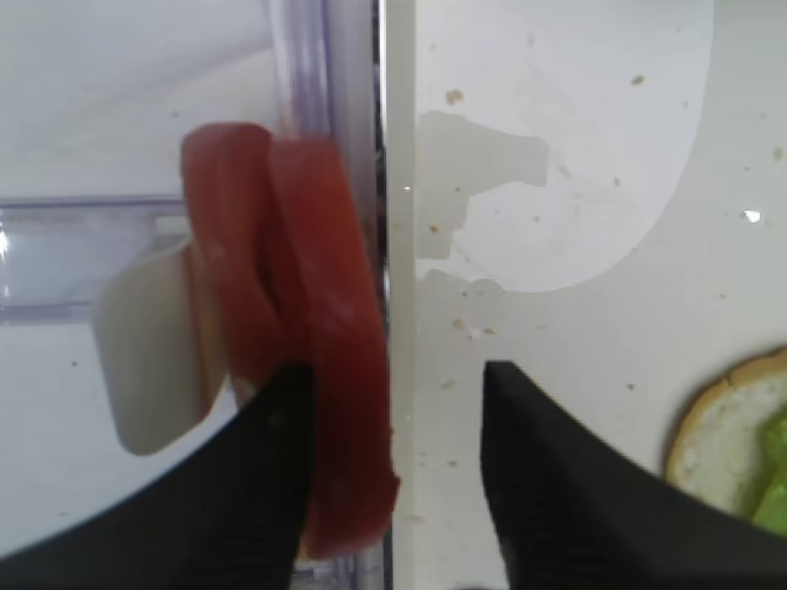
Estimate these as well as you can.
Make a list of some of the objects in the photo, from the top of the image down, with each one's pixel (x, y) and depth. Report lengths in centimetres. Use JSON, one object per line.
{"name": "clear plastic container", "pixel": [96, 113], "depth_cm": 14.6}
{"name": "red plastic object", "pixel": [278, 237], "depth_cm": 10.7}
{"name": "bread slice", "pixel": [717, 456], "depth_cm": 18.1}

